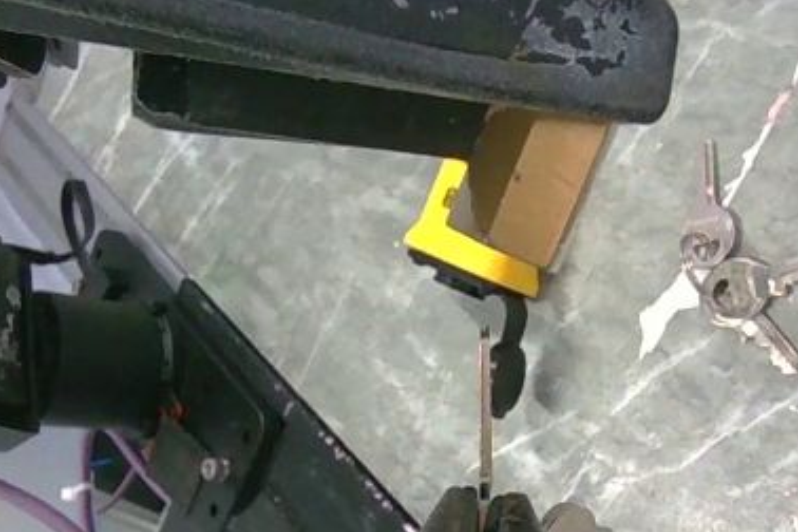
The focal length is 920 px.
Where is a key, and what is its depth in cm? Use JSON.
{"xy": [712, 229], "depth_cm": 27.2}
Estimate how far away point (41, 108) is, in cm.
60.0
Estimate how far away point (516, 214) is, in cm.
10.8
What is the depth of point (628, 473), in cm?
28.7
